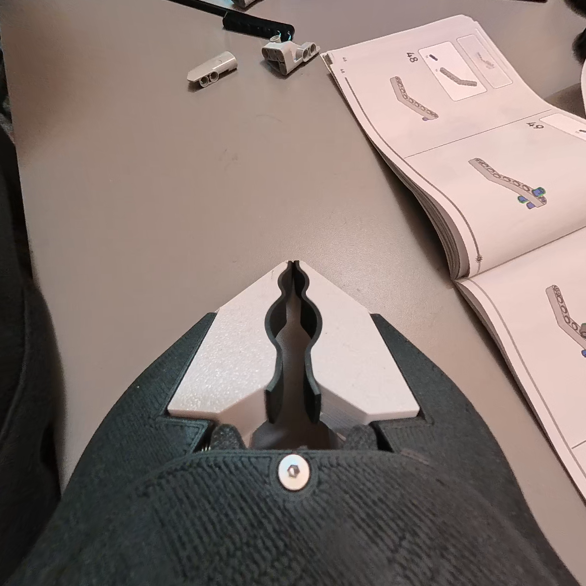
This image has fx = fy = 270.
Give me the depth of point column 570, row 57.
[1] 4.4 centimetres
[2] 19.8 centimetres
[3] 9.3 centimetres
2
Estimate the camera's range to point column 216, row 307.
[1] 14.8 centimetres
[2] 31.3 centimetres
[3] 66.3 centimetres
1
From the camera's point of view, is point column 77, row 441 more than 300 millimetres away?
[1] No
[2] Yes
1
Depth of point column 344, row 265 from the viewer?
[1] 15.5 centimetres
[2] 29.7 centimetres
1
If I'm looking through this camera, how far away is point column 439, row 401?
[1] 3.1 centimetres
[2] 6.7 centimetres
2
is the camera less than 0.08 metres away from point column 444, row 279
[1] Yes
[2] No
2
